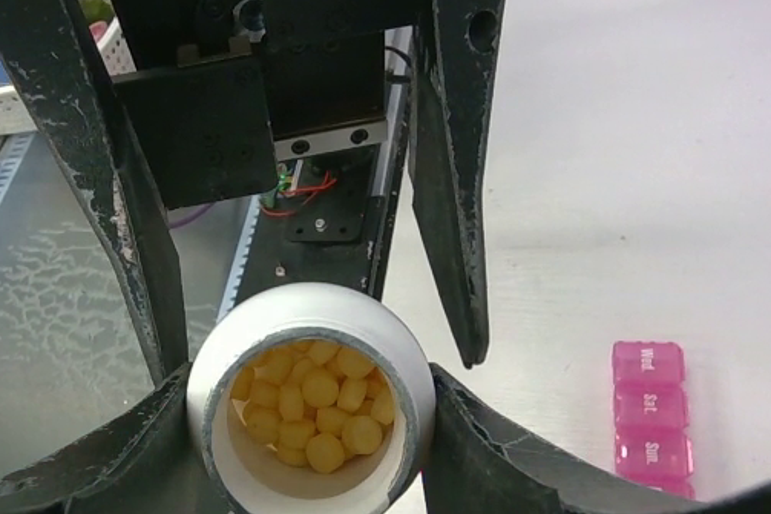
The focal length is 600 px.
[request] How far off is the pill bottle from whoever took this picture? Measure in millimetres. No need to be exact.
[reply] Depth: 127 mm.
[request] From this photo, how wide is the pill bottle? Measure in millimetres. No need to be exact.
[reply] 50 mm
